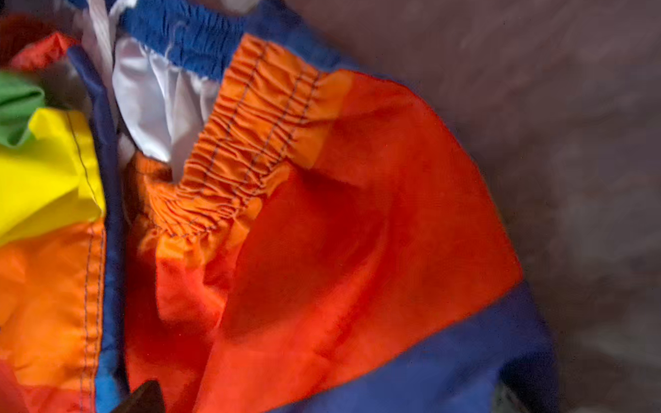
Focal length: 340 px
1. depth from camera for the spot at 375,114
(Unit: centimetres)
11.1 cm
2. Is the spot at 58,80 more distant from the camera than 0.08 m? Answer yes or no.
yes
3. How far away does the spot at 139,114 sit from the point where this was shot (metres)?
0.145 m
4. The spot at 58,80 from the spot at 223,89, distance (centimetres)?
9.5 cm
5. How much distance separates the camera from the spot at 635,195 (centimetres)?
8.7 cm
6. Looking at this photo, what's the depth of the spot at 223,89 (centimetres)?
12.5 cm
